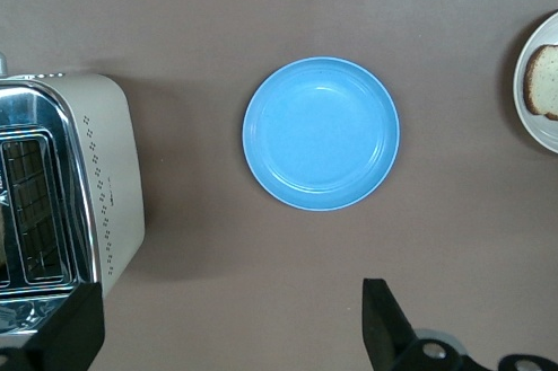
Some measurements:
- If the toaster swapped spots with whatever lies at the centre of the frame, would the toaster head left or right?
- right
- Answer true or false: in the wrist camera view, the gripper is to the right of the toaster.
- true
